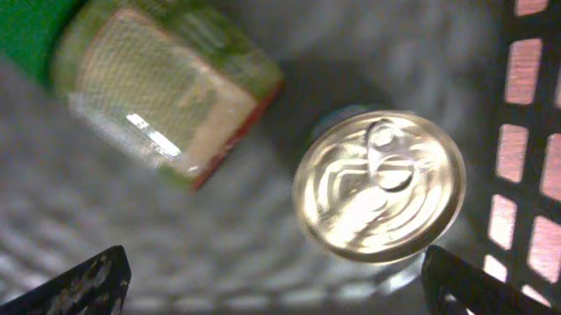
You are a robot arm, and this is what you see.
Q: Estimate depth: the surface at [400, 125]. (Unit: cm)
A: 11.7 cm
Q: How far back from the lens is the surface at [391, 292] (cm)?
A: 18.1 cm
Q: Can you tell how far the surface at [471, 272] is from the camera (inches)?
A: 2.9 in
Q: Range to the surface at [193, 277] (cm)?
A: 18.8 cm
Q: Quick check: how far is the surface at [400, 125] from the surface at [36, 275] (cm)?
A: 25.1 cm
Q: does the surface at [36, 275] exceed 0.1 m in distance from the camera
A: yep
